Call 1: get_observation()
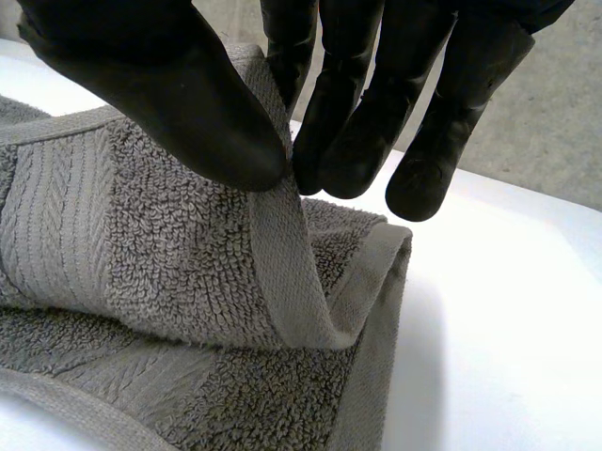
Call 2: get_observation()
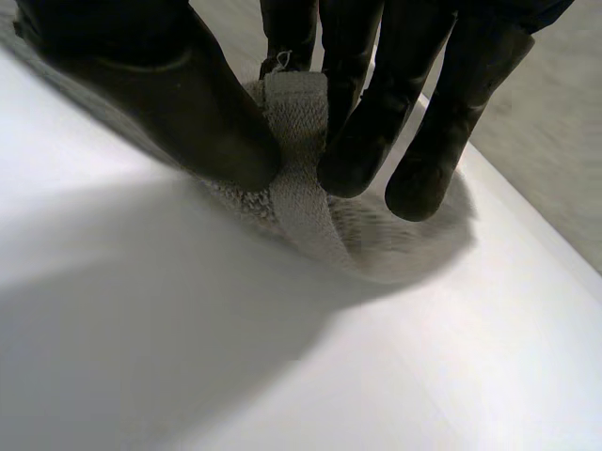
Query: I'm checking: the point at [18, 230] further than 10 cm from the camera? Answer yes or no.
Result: yes
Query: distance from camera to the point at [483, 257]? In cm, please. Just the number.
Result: 35.2
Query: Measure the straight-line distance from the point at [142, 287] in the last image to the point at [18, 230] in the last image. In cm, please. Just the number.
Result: 5.1
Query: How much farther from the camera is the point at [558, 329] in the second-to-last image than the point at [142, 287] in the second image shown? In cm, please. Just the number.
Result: 11.9
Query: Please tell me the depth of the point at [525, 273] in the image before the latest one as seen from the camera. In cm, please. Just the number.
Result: 33.2
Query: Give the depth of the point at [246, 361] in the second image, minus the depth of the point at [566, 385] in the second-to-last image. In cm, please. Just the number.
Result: -6.8
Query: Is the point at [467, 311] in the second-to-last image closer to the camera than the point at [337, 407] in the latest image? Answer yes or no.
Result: no
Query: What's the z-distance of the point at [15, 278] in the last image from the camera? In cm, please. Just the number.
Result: 13.3
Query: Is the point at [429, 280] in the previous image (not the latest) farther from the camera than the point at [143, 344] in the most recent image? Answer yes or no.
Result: yes
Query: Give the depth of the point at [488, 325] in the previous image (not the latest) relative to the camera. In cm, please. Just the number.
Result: 26.1
